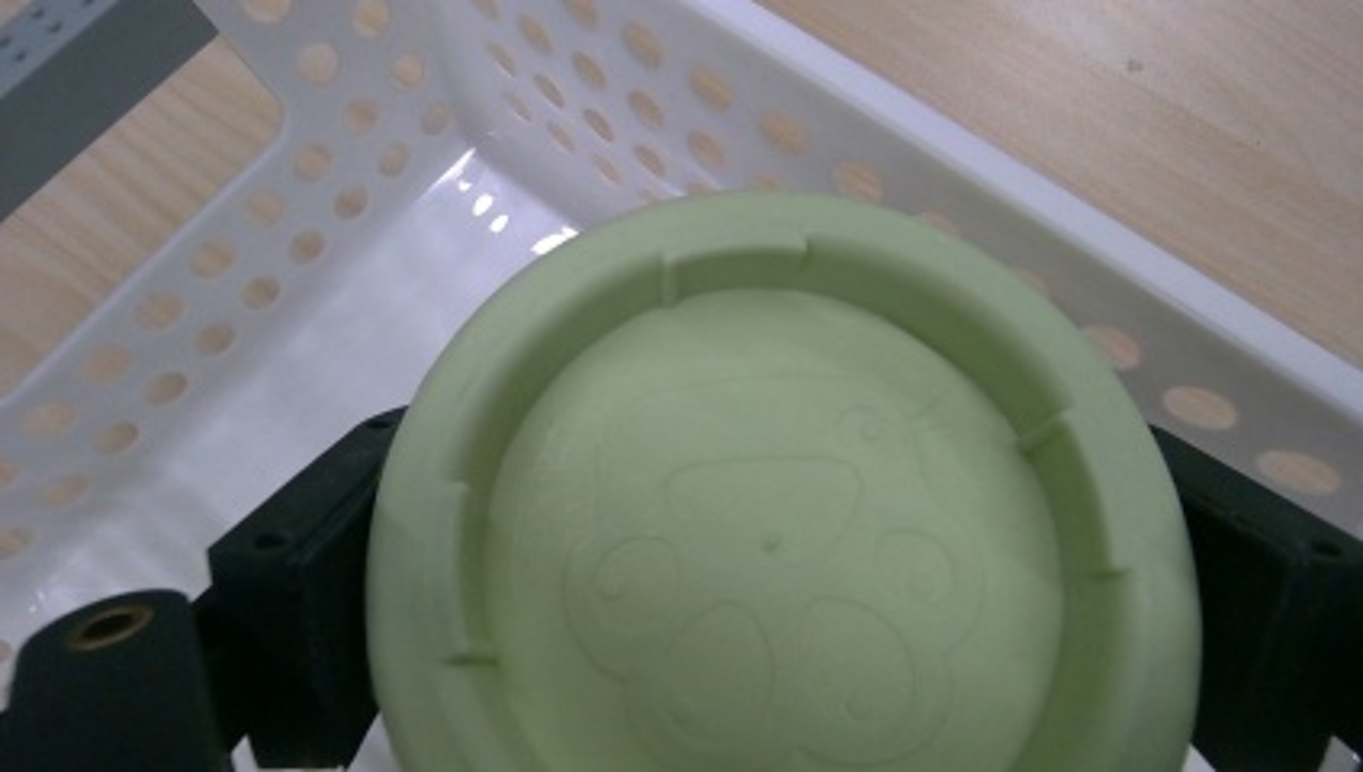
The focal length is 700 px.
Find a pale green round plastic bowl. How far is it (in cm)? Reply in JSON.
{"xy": [779, 522], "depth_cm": 7.2}
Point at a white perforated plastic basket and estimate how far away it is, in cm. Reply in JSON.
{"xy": [509, 120], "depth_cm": 17.1}
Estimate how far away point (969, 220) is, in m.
0.096
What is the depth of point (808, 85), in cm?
9.7
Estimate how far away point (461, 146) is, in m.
0.175
